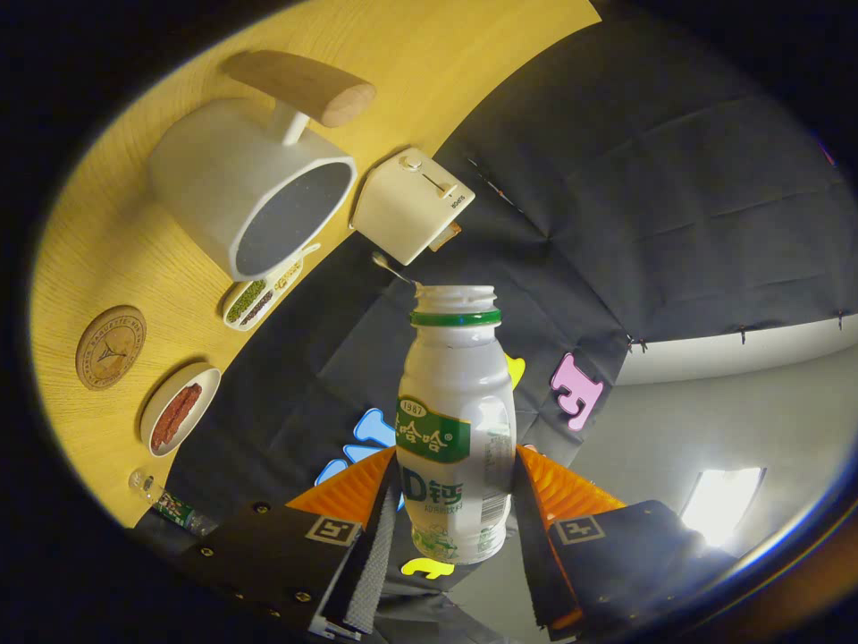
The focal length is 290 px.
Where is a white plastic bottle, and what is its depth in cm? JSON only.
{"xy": [455, 426], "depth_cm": 10.3}
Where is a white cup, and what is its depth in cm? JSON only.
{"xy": [252, 180], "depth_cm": 6.9}
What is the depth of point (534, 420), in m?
1.00
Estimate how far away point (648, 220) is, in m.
0.78
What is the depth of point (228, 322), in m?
0.31
